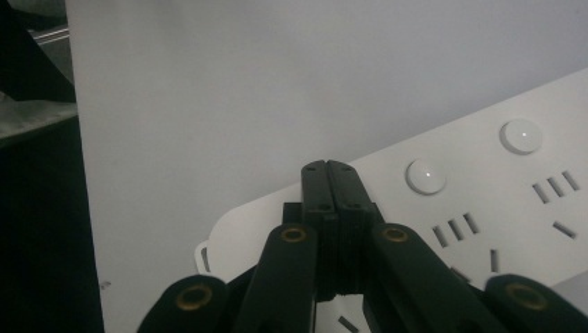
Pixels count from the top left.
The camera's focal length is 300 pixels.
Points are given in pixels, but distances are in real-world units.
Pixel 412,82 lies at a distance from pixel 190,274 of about 6 inches.
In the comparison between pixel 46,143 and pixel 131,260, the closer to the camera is pixel 131,260.
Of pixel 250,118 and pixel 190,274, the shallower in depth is pixel 190,274.
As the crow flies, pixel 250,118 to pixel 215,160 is 1 inch.
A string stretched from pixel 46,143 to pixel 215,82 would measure 6 inches.
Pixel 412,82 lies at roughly 7 inches from the camera.
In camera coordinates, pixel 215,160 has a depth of 6 inches.
